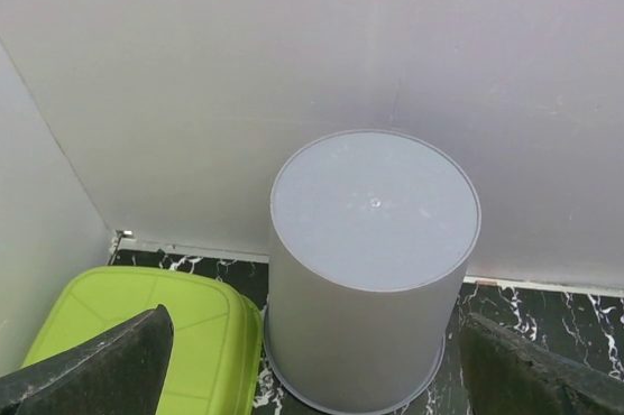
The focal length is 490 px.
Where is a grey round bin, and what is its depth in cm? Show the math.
Position in the image: (373, 202)
Edge pixels: (270, 270), (462, 278)
Size in pixels = √((462 − 270)² + (278 − 270)²) = 192 px
Actual size ≈ 17.7 cm
Distance = focal length × actual size ÷ size in pixels = 490 × 17.7 ÷ 192 = 45.2 cm
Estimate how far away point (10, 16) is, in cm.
47.7
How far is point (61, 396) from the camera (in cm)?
8.7
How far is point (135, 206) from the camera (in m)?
0.698
